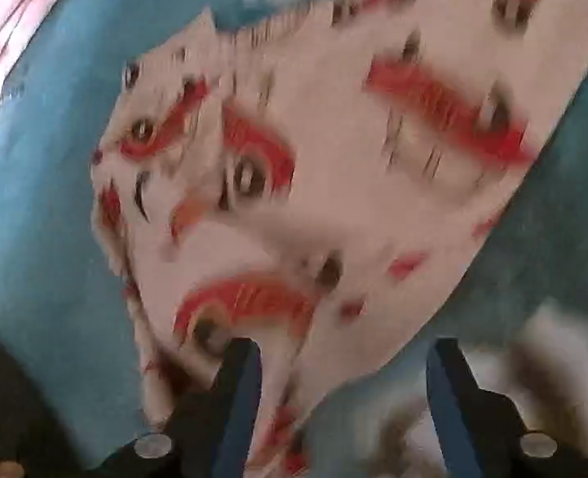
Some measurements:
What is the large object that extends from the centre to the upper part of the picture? It is a crumpled piece of patterned fabric, possibly a garment.
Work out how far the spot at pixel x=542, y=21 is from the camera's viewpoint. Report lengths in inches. 8
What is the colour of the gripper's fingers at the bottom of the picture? Black or very dark grey
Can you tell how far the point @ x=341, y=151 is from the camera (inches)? 10
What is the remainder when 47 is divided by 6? Five
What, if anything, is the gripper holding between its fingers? The gripper does not appear to be holding anything between its fingers.
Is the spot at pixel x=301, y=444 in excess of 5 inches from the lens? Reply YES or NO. YES.
